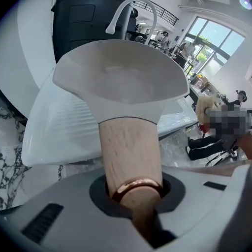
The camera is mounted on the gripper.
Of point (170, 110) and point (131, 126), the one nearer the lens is point (131, 126).
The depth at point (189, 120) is 27.4 centimetres.
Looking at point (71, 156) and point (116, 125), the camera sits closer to point (116, 125).
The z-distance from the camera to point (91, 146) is 16.3 centimetres.
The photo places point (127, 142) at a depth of 5.8 centimetres.
